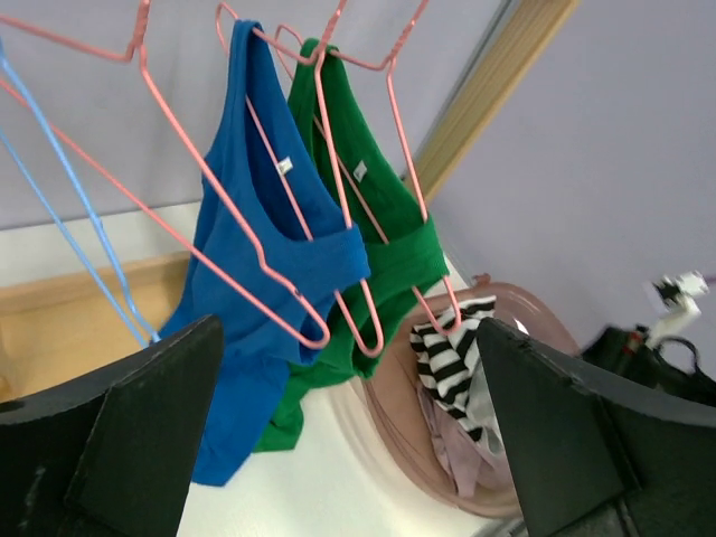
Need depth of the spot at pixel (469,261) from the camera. Depth: 40.2 inches.
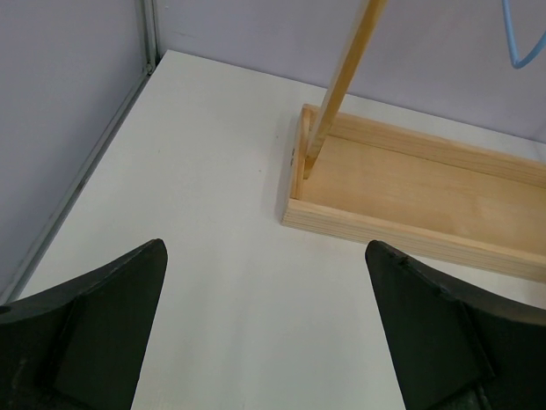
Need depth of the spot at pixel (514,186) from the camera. Depth: 26.4 inches.
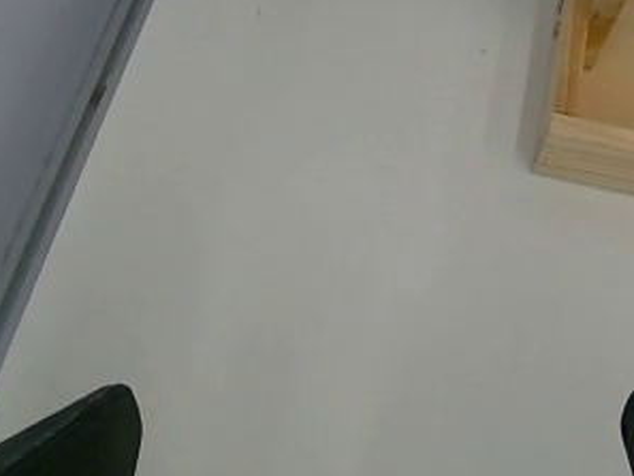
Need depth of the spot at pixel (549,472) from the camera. Depth: 18.7 inches.
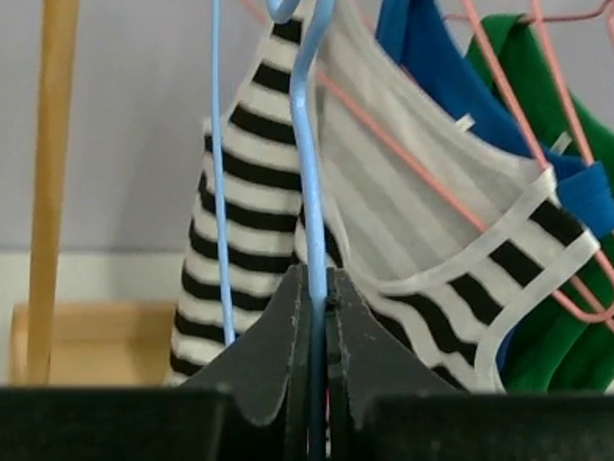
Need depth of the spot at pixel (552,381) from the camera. Depth: 17.3 inches.
